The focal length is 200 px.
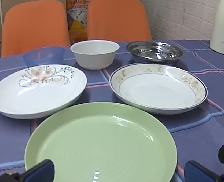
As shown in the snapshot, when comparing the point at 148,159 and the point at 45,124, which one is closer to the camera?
the point at 148,159

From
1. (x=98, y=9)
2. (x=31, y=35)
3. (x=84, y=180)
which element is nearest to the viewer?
(x=84, y=180)

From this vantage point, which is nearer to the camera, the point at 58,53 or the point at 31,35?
the point at 58,53

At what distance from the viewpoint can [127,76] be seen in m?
0.399

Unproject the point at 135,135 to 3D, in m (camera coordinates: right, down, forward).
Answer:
(0.032, 0.060, 0.267)

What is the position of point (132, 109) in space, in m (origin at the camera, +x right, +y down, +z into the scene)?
(0.030, 0.026, 0.291)

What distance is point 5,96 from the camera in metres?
0.334

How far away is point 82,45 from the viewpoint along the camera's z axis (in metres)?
0.499

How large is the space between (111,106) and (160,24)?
1.113 metres

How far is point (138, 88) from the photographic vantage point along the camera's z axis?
37.6cm

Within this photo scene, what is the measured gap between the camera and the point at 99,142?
256 mm

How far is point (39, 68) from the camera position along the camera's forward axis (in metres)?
0.410

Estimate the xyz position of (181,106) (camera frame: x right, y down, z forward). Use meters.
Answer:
(0.117, 0.024, 0.323)

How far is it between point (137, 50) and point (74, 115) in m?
0.278

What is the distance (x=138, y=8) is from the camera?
1100 millimetres

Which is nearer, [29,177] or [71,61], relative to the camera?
[29,177]

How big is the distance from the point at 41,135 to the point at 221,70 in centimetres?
47.5

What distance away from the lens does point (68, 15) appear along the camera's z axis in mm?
1304

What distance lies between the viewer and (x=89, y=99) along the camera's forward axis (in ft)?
1.152

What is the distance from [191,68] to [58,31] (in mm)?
704

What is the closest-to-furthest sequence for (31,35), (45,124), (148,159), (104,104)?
(148,159)
(45,124)
(104,104)
(31,35)

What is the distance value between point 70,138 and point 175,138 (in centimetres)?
14.4

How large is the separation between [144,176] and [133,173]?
13mm
